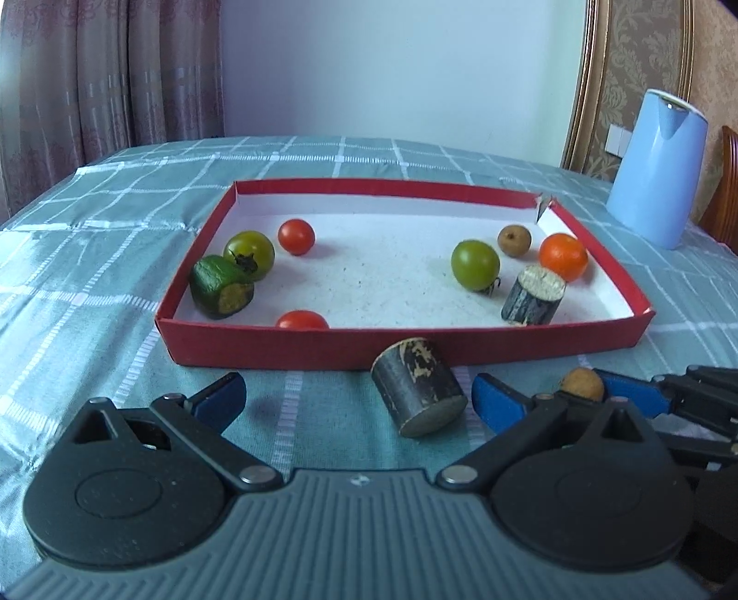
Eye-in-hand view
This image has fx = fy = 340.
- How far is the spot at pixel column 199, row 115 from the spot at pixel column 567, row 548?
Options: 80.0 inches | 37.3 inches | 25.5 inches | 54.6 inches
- 54.6 inches
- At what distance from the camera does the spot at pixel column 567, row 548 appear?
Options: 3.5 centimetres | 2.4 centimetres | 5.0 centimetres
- 3.5 centimetres
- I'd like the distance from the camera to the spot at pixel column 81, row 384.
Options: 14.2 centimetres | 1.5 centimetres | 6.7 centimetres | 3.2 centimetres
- 14.2 centimetres
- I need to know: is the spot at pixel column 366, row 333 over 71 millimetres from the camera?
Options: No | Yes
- Yes
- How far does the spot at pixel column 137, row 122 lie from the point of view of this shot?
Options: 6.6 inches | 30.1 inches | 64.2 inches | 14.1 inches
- 30.1 inches
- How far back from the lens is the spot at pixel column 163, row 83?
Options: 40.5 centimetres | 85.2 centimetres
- 85.2 centimetres
